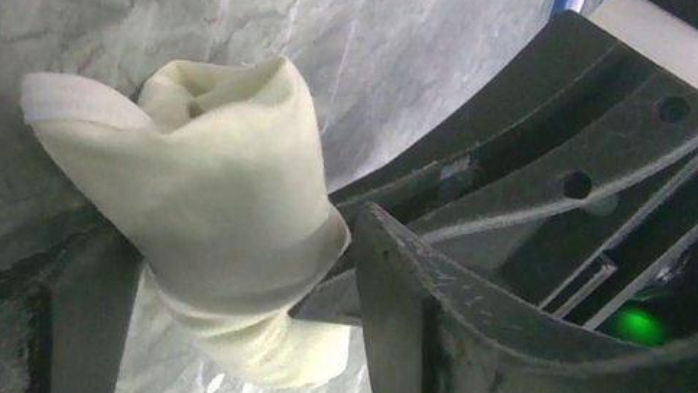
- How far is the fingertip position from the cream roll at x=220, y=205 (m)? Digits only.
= 0.023
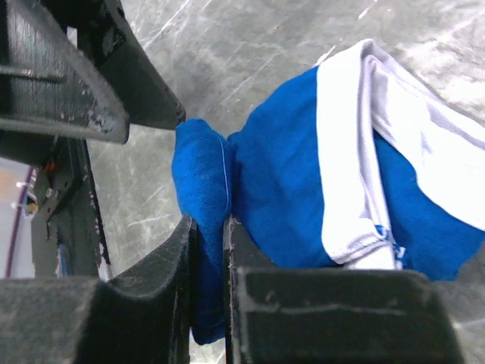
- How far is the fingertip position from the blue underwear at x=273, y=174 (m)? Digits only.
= 0.033
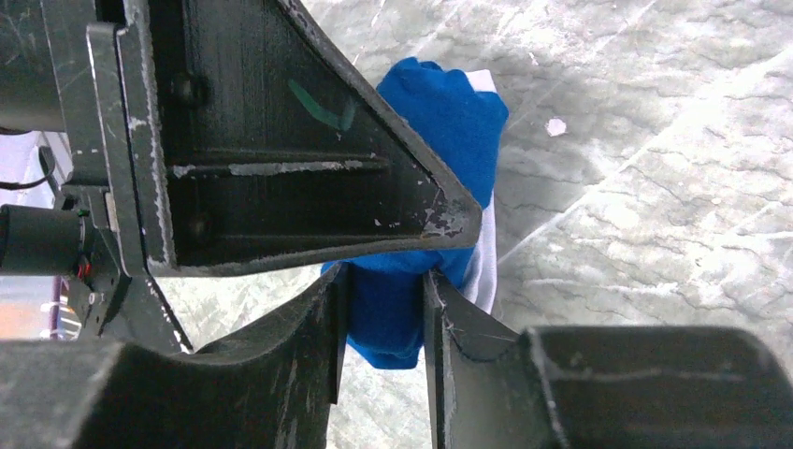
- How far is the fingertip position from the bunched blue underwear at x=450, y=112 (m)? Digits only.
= 0.061
